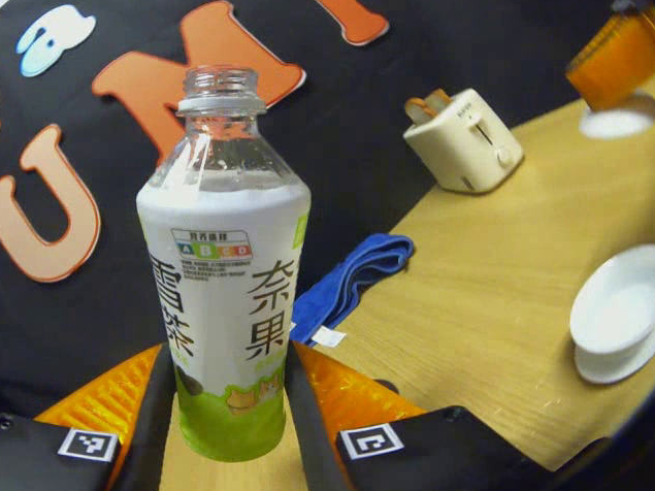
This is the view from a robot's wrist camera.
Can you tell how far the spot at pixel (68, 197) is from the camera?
0.48 m
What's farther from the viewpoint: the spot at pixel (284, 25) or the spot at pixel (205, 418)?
the spot at pixel (284, 25)
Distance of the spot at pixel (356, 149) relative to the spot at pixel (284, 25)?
0.34 m
